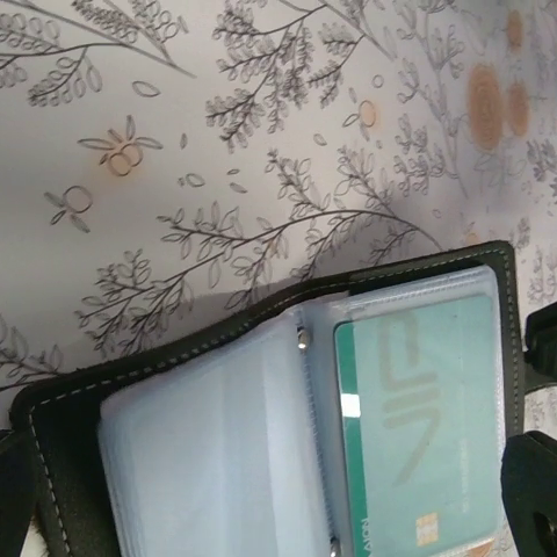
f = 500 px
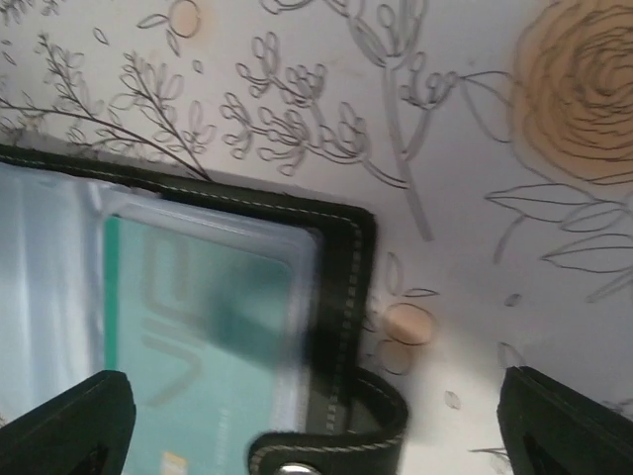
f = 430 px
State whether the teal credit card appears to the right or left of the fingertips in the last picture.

left

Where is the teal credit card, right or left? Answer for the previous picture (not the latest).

right

